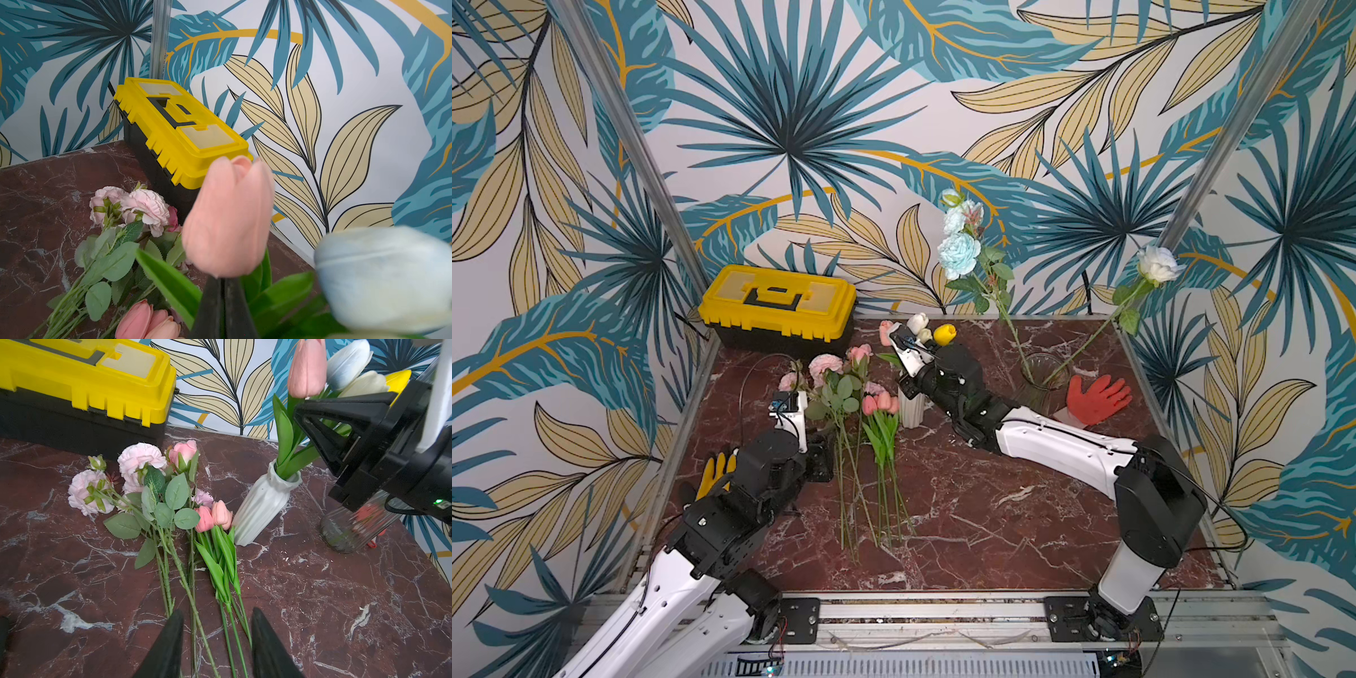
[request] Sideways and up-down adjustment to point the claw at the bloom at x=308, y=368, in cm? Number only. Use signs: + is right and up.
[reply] (8, 12)
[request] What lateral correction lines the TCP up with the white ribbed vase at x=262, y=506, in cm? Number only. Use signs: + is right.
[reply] 7
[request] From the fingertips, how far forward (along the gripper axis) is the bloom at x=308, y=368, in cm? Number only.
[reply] 14
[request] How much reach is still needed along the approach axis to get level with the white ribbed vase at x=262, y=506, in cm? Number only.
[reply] 21
